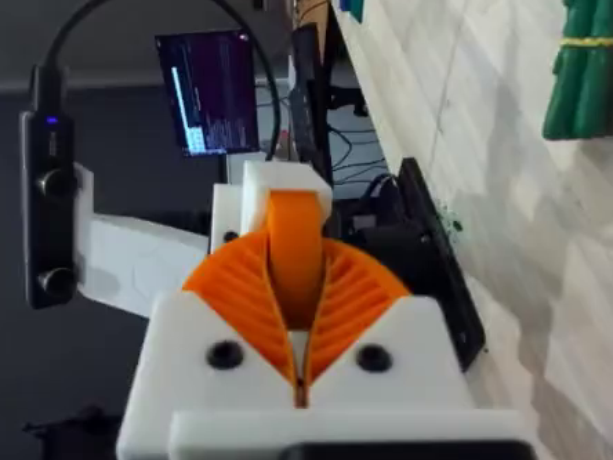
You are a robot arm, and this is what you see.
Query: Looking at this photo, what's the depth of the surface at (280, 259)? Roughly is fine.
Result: Depth: 7 inches.
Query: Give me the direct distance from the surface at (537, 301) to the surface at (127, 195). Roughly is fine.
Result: I get 141 inches.
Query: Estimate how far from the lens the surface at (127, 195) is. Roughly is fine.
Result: About 141 inches from the camera.
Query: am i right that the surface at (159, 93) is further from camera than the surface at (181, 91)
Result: Yep
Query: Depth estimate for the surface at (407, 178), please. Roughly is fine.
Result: Looks like 20 inches.
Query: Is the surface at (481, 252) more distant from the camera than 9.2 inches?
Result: Yep
